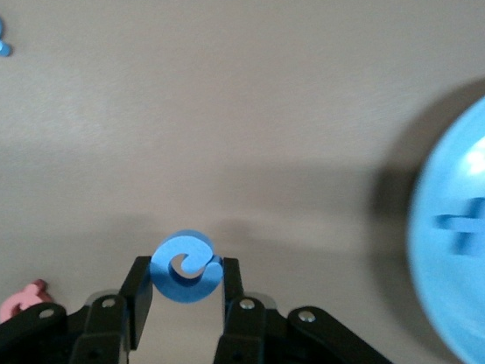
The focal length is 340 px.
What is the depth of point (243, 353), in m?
0.09
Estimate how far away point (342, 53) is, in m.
0.21
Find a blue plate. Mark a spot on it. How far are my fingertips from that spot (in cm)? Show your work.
Where the fingertips would meet: at (186, 286), depth ≈ 16.4 cm
Blue plate: at (446, 216), depth ≈ 21.0 cm
Forward = object depth - fingertip depth = 21.0 - 16.4 = 4.6 cm
Right of the fingertips ≈ 16.0 cm
Down from the fingertips ≈ -2.6 cm
Distance = √(forward² + right² + down²) = √(4.6² + 16.0² + (-2.6)²) = 16.8 cm
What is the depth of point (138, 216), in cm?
22.2
